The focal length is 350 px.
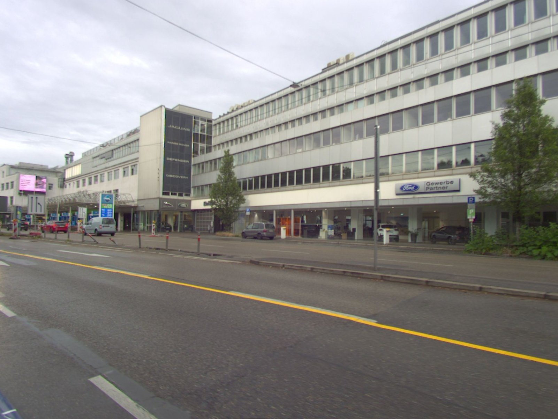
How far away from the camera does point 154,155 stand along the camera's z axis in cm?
5332

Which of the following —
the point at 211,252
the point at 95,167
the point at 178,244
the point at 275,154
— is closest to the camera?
the point at 211,252

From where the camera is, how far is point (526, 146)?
2037 cm

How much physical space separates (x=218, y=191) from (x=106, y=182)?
39830 mm

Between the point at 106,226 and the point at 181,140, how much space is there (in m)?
26.6

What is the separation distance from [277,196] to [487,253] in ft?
75.0

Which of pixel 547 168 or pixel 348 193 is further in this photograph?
pixel 348 193

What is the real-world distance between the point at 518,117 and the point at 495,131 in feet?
14.0

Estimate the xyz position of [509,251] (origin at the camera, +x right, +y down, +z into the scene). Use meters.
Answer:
(12.66, 2.23, 20.06)

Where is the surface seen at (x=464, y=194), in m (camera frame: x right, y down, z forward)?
(12.79, -1.00, 25.07)

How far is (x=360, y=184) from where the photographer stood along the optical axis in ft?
103

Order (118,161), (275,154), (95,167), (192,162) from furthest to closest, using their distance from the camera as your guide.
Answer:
(95,167) → (118,161) → (192,162) → (275,154)

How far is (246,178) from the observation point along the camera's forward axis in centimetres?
4443

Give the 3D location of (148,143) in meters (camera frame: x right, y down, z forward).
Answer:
(-21.27, -10.38, 55.18)

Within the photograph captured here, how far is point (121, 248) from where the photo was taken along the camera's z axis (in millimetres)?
18290

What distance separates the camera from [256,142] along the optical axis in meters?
43.1

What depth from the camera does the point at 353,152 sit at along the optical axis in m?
32.0

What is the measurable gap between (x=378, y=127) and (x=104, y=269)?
8.59m

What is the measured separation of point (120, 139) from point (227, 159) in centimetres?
3428

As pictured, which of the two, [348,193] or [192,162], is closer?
[348,193]

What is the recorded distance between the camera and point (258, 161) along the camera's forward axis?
42.8 m

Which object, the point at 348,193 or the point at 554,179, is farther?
the point at 348,193

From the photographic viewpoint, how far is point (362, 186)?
102ft
